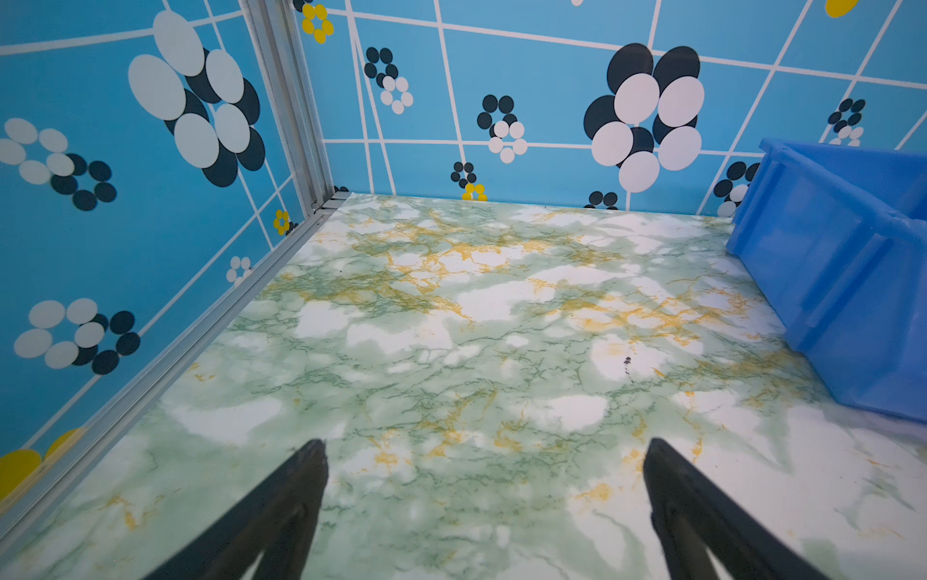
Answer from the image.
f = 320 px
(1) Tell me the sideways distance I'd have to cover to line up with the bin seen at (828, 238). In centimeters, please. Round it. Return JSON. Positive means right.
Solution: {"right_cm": 27}
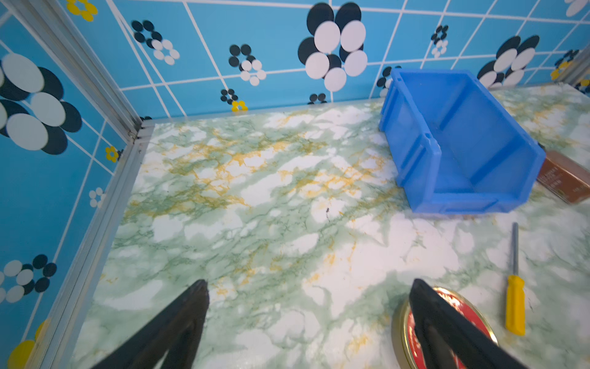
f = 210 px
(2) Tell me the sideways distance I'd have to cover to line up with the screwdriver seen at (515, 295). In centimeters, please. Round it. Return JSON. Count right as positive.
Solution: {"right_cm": 27}
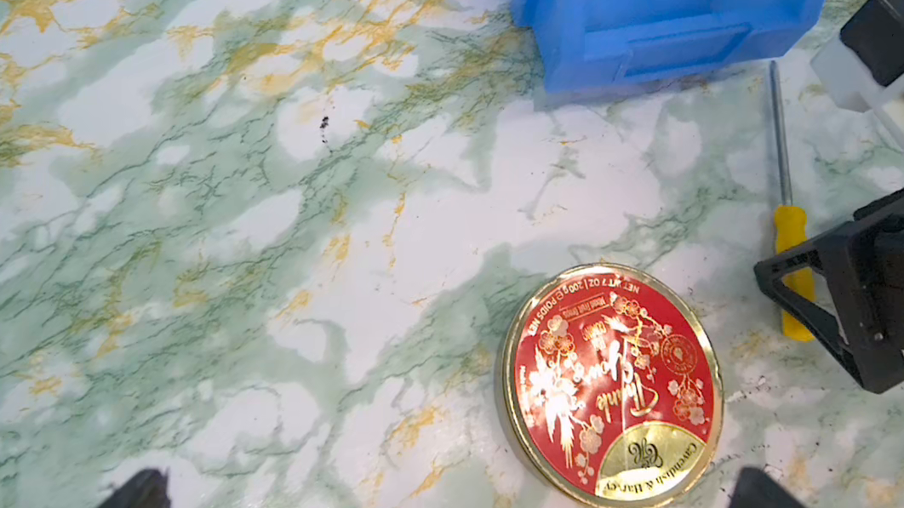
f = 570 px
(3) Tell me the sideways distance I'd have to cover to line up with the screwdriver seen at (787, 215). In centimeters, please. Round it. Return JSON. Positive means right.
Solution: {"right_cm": 20}
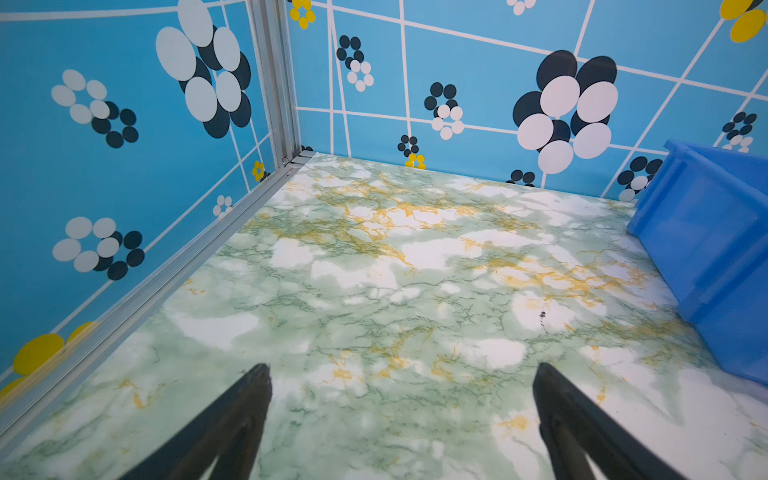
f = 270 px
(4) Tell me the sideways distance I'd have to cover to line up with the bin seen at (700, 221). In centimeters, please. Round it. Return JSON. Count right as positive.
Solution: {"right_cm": 30}
